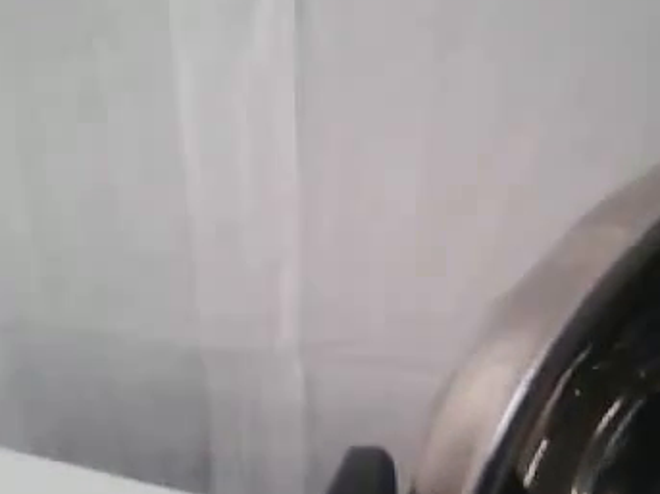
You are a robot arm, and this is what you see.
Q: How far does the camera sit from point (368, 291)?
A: ~50 cm
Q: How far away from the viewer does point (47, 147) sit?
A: ~53 cm
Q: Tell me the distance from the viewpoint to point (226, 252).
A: ~52 cm
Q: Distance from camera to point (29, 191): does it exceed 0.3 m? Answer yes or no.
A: yes
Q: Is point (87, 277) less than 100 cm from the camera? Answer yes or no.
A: yes
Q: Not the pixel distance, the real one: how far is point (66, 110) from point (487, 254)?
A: ~23 cm
